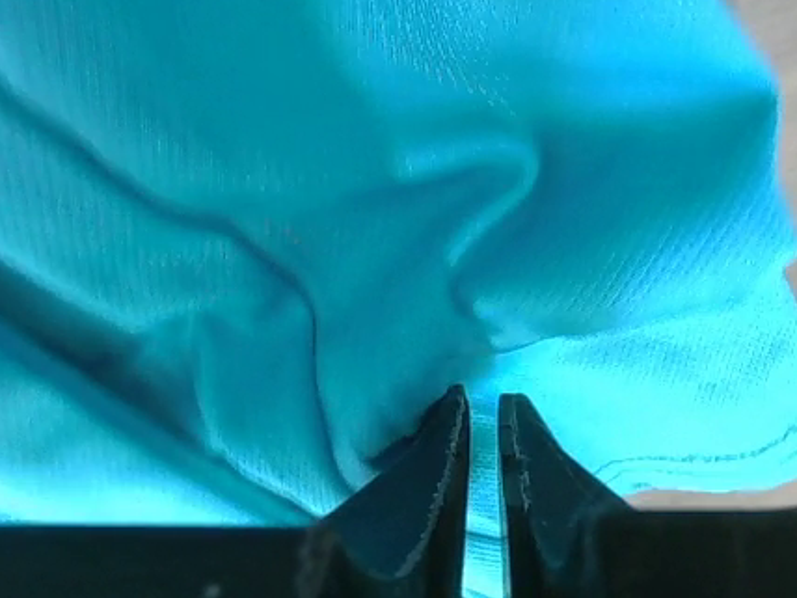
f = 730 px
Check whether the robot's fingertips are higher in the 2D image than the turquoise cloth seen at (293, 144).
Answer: no
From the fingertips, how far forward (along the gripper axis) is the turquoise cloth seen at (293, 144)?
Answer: 0.7 centimeters
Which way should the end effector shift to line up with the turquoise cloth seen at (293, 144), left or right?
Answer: left
